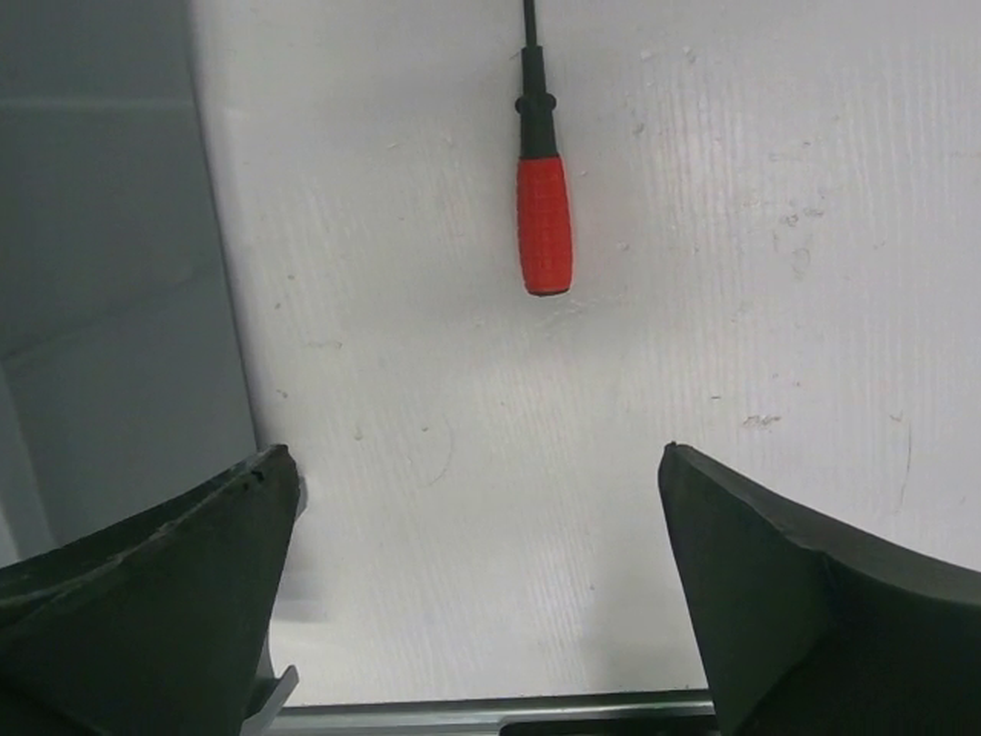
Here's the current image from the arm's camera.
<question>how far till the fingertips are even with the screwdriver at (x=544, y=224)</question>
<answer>Around 0.138 m.</answer>
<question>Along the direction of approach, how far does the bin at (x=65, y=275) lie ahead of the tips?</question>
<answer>Around 0.069 m.</answer>
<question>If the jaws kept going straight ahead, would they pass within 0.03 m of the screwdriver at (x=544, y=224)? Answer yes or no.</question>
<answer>No.</answer>
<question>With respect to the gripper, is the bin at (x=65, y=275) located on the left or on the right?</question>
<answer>Left.</answer>
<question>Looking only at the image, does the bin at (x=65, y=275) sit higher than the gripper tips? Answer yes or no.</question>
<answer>Yes.</answer>
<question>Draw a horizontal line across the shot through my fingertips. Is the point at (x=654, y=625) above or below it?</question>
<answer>Below.</answer>
